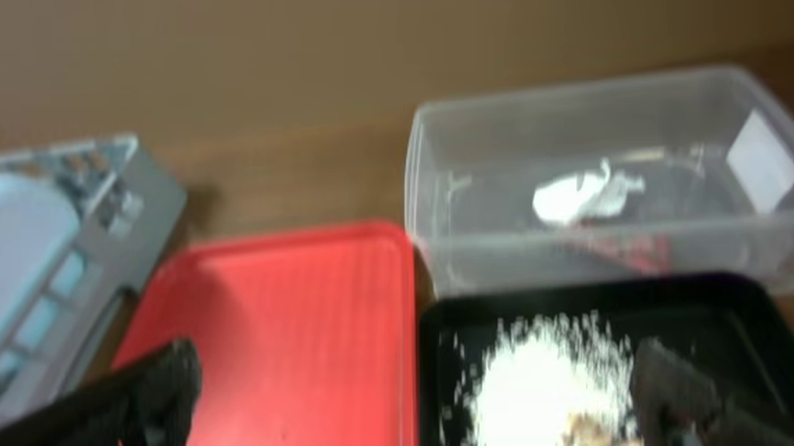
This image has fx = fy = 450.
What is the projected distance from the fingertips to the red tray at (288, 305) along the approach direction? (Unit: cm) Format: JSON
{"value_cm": 29.5}

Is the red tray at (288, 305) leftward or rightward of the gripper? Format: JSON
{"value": "left"}

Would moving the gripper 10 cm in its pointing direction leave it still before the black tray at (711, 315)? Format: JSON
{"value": true}

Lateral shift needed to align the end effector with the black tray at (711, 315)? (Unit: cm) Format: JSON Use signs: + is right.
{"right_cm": 24.3}

